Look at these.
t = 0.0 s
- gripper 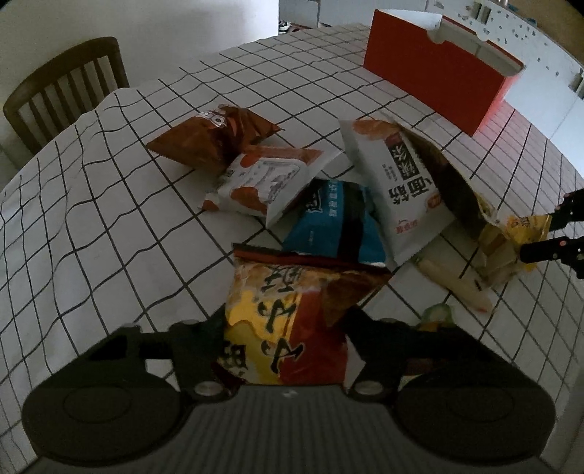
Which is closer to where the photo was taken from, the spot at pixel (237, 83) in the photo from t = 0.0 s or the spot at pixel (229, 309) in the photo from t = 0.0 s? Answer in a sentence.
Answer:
Between the spot at pixel (229, 309) in the photo from t = 0.0 s and the spot at pixel (237, 83) in the photo from t = 0.0 s, the nearer to the camera turns out to be the spot at pixel (229, 309) in the photo from t = 0.0 s.
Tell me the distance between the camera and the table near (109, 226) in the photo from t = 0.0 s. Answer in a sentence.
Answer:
Relative to the camera, the table near (109, 226) in the photo from t = 0.0 s sits at a depth of 20.6 centimeters.
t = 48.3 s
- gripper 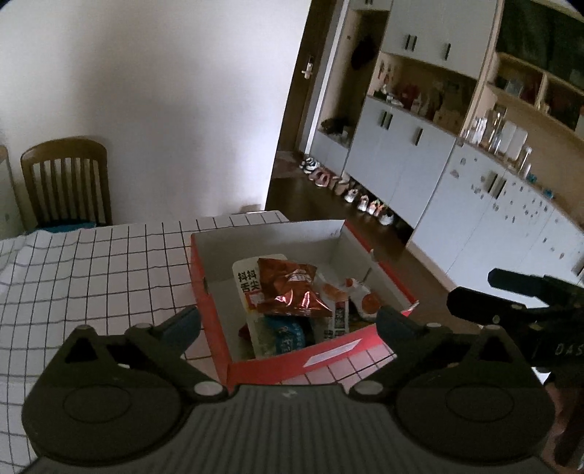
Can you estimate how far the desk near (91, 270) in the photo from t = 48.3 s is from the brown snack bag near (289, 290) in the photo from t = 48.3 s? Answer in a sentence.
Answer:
Measured point to point, the brown snack bag near (289, 290) in the photo from t = 48.3 s and the desk near (91, 270) in the photo from t = 48.3 s are 36.3 centimeters apart.
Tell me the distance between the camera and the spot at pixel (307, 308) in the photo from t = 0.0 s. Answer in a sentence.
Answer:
The picture puts the spot at pixel (307, 308) in the photo from t = 0.0 s at a depth of 10.7 centimeters.
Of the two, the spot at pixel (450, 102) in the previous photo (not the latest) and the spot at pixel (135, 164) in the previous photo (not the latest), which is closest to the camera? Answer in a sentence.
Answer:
Out of the spot at pixel (450, 102) in the previous photo (not the latest) and the spot at pixel (135, 164) in the previous photo (not the latest), closest to the camera is the spot at pixel (135, 164) in the previous photo (not the latest).
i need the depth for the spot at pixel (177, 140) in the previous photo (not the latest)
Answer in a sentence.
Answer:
From where the picture was taken, the spot at pixel (177, 140) in the previous photo (not the latest) is about 19.9 centimeters away.
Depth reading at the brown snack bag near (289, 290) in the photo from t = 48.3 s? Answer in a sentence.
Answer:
The camera sees the brown snack bag near (289, 290) in the photo from t = 48.3 s at a depth of 30.6 centimeters.
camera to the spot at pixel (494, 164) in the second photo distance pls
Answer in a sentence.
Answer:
The spot at pixel (494, 164) in the second photo appears at a camera distance of 130.3 centimeters.
